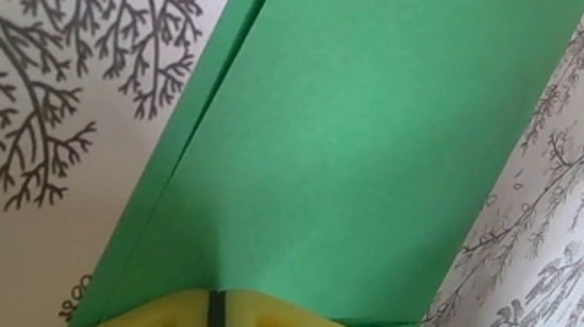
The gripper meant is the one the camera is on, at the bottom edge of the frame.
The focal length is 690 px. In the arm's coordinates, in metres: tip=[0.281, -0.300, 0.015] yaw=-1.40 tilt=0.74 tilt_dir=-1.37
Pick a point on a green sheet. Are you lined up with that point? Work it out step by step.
Green sheet: at (383, 52)
Spot straight below the gripper: (205, 313)
Error right in the picture ≈ 0.035 m
Error up in the picture ≈ 0.030 m
Picture right, in the arm's axes = (cos(yaw), sin(yaw)) = (cos(-1.40), sin(-1.40)) = (0.170, -0.985)
Picture up, in the arm's axes = (-sin(yaw), cos(yaw)) = (0.985, 0.170)
Move = error right × picture right + error up × picture up = 0.035 × (0.170, -0.985) + 0.030 × (0.985, 0.170) = (0.036, -0.029) m
Target = tip + move = (0.281, -0.300) + (0.036, -0.029) = (0.317, -0.329) m
Distance to move = √(0.036² + (-0.029)²) = 0.046 m
Lined up (within 0.02 m)? 0.046 ≥ 0.02, so no
